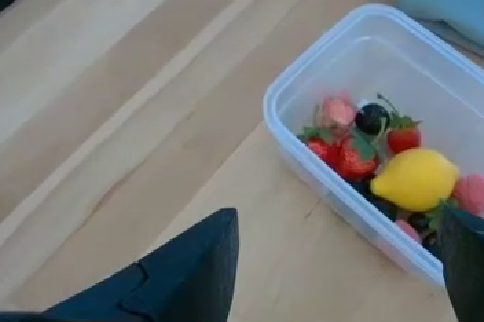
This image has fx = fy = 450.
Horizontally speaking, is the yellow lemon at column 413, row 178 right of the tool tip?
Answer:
yes
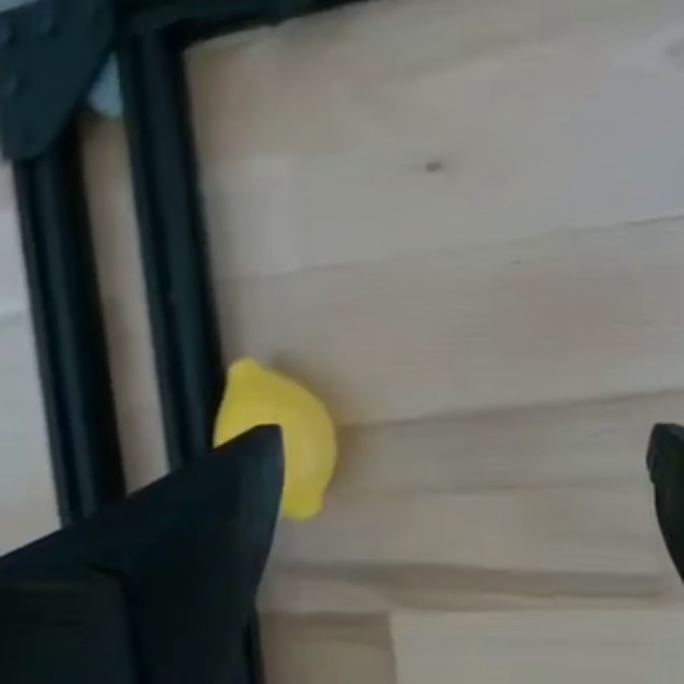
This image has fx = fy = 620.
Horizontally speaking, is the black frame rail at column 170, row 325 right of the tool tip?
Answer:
no
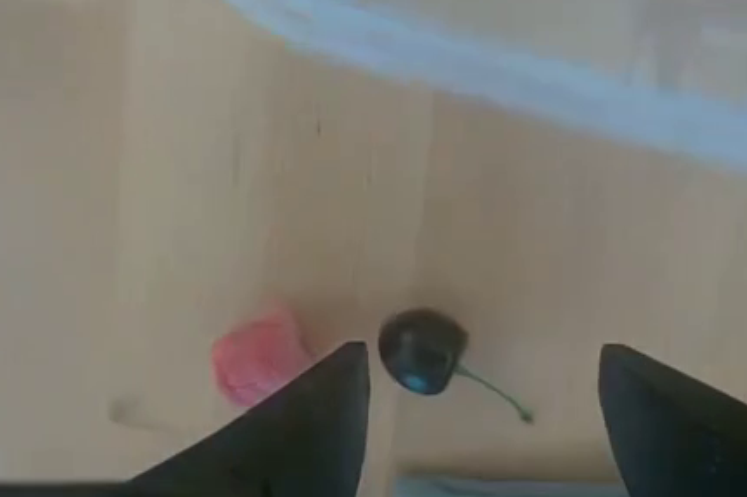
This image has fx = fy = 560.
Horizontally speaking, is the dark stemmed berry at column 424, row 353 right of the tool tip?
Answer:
no
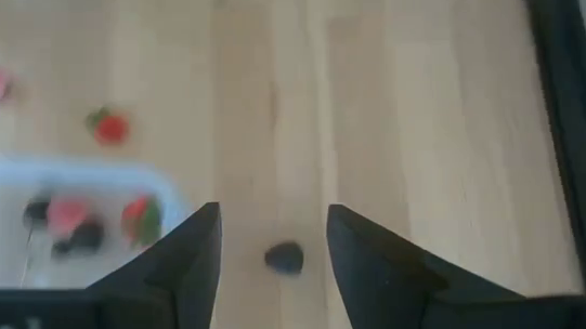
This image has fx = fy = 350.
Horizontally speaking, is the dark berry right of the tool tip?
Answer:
yes
